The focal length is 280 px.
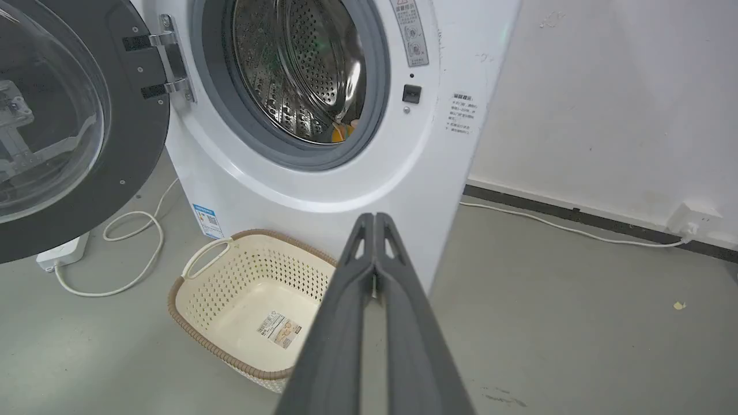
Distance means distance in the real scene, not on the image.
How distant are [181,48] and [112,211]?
30.6cm

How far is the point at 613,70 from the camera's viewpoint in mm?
667

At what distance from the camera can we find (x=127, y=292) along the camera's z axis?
2.155ft

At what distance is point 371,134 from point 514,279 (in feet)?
1.908

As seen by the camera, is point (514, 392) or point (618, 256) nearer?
point (514, 392)

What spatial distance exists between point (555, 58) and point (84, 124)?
3.149 feet

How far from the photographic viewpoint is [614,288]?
2.383ft

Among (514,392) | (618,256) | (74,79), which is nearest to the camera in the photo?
(74,79)

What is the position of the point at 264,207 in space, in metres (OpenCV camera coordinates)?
(-0.217, 0.002, 0.594)

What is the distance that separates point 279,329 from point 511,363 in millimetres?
490

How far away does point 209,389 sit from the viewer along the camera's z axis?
0.510 metres

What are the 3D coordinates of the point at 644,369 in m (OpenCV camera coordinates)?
(0.588, 0.348, 0.565)

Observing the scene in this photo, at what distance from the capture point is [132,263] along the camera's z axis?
2.376 ft

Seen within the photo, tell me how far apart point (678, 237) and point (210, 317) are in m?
1.298

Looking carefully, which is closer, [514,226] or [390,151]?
[390,151]

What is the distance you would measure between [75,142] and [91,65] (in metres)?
0.114

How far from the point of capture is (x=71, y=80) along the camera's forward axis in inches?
13.94

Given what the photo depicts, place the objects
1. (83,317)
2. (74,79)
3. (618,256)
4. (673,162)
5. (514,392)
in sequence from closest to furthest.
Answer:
(74,79) < (514,392) < (83,317) < (673,162) < (618,256)

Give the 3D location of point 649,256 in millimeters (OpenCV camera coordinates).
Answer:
(849, 152, 817)

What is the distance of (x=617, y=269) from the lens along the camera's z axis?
0.775 m

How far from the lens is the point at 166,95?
18.89 inches

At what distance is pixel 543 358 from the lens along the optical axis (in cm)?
58.4

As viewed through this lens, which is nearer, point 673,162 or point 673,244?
point 673,162
